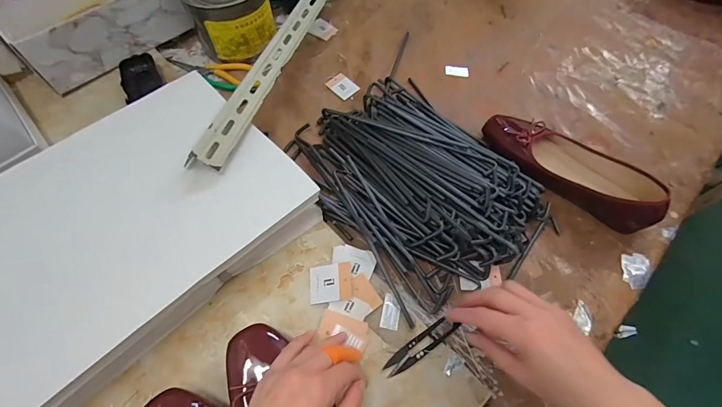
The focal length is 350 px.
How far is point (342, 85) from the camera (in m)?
0.601
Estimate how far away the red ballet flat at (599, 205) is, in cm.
49.4
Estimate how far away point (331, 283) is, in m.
0.416
